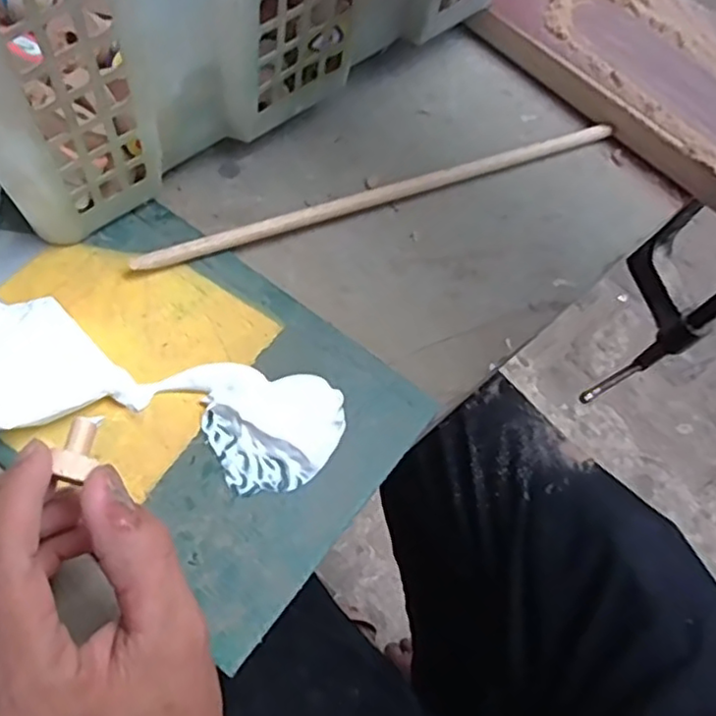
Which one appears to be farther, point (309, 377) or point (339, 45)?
point (339, 45)

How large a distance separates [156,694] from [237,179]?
0.257 m

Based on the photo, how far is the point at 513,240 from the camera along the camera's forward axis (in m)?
0.358

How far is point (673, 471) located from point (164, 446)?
110.0 centimetres

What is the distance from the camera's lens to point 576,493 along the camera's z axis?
0.516 metres

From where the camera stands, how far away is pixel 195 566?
25.2cm

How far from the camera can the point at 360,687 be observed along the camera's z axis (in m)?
0.450

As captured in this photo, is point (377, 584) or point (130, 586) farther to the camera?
point (377, 584)

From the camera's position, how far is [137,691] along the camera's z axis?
0.180 meters

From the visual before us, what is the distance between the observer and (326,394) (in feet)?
0.955

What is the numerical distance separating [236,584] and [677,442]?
1.132 m

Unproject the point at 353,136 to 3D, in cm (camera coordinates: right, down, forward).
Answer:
(-0.5, -12.3, 37.5)

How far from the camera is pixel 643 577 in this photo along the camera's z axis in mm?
480

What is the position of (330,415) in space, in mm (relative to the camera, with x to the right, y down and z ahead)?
(-14, 26, 286)

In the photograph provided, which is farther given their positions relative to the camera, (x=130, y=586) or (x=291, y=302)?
(x=291, y=302)

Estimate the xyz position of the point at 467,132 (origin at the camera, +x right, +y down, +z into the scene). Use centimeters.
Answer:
(5.8, -12.6, 38.8)

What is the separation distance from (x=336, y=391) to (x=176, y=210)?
5.11 inches

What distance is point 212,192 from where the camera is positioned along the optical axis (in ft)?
1.128

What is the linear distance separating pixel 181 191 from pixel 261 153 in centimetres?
5.1

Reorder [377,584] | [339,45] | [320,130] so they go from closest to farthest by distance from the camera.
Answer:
1. [339,45]
2. [320,130]
3. [377,584]

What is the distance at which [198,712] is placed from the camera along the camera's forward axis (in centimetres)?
19.6

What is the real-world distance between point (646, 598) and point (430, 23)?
15.32 inches

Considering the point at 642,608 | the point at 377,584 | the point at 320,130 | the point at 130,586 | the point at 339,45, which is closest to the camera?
the point at 130,586
